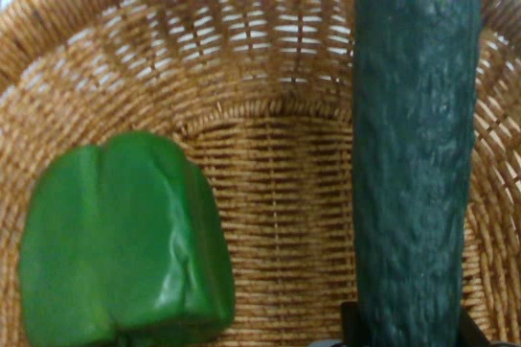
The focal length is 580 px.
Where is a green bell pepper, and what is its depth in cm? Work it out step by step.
Position in the image: (119, 259)
Opposite edges: (19, 282), (220, 230)
Size in pixels = √((220 - 19)² + (282 - 230)²) = 208 px
True size ≈ 7.3 cm
Depth = focal length × true size / size in pixels = 580 × 7.3 / 208 = 20.4 cm
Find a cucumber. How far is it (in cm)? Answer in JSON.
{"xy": [415, 192], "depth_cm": 14.1}
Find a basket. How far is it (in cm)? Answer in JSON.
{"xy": [279, 173], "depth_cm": 25.6}
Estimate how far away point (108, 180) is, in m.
0.199
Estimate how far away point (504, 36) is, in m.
0.204
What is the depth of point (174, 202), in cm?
19.5
